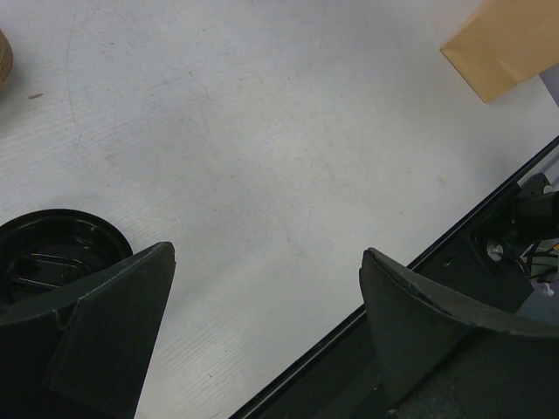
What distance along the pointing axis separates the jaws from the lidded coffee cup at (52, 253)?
1.8 in.
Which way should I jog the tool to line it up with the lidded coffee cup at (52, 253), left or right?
Left.
